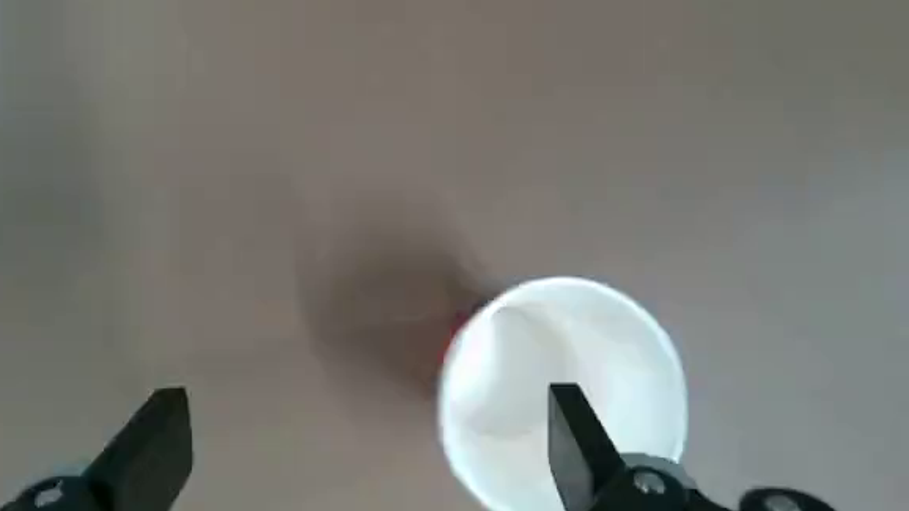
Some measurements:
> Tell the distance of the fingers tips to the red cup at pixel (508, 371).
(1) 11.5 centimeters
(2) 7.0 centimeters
(1)
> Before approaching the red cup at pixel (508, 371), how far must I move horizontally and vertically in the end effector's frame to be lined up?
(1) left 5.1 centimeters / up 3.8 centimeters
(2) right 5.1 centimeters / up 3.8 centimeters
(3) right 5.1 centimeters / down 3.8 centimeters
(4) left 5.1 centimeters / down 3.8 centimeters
(3)
